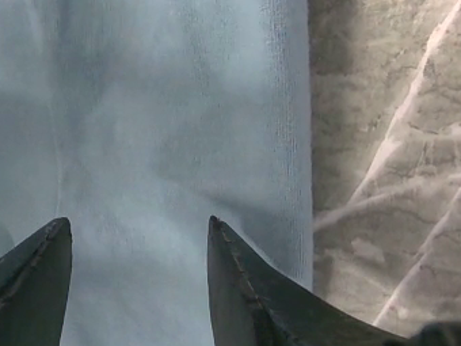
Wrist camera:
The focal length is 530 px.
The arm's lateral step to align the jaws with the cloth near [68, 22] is 0.025 metres left.
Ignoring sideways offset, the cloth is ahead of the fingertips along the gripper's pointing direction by 0.069 metres.
